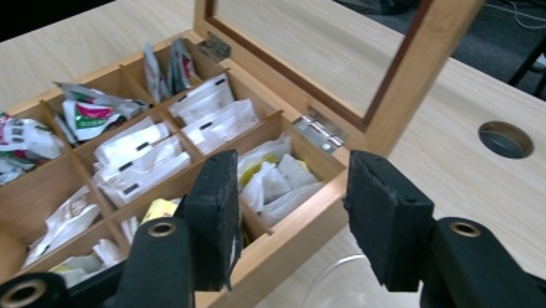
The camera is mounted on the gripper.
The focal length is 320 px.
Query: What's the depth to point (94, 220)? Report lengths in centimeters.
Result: 21 centimeters
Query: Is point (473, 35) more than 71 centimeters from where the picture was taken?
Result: yes
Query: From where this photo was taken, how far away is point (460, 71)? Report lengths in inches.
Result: 15 inches
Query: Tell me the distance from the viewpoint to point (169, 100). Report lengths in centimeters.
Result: 25 centimeters
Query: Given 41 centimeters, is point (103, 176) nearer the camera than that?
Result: yes
